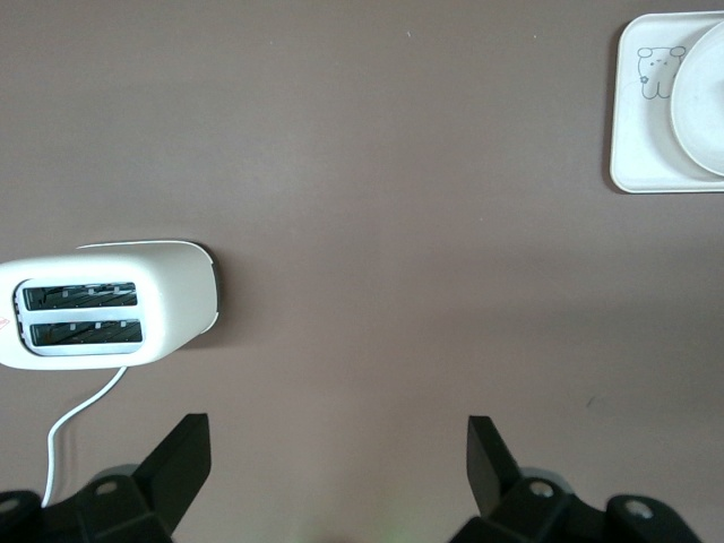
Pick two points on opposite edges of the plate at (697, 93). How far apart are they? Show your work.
True span ≈ 14.9 cm
Opposite edges: (697, 42), (697, 163)
Span in pixels = 163 - 42 = 121 px
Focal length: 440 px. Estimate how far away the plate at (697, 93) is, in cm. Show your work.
Depth = focal length · true span / span in pixels = 440 · 14.9 / 121 = 54.2 cm
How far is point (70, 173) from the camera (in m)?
0.607
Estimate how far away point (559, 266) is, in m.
0.607
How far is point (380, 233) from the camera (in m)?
0.607
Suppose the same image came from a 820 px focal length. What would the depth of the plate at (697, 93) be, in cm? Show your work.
Depth = focal length · true span / span in pixels = 820 · 14.9 / 121 = 101.0 cm
